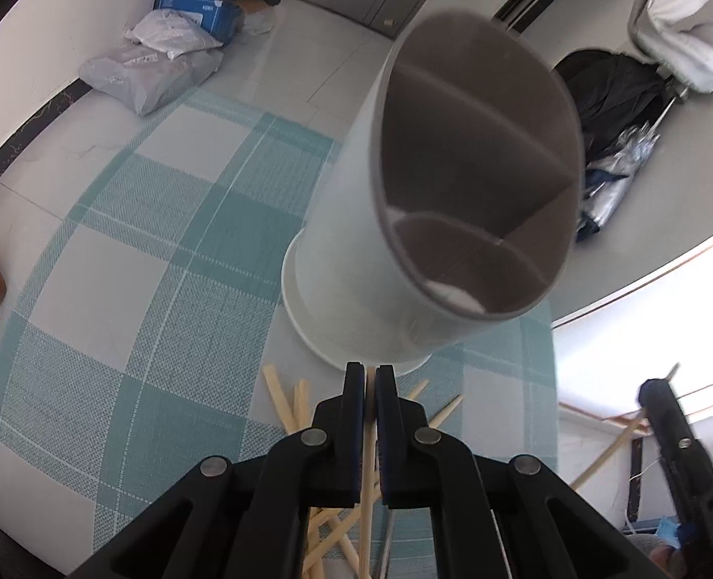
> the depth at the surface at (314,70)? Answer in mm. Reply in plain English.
From where the picture was taken, the surface at (314,70) is about 1125 millimeters away.
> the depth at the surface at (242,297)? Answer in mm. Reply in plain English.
From where the picture was taken, the surface at (242,297) is about 187 millimeters away.
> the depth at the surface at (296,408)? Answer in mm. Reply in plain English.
From where the picture was taken, the surface at (296,408) is about 171 millimeters away.
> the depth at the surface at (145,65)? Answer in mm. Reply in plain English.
From where the picture was taken, the surface at (145,65) is about 587 millimeters away.
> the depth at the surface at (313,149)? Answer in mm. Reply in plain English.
From where the picture was taken, the surface at (313,149) is about 274 millimeters away.
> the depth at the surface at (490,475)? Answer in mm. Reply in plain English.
From where the picture was taken, the surface at (490,475) is about 67 millimeters away.
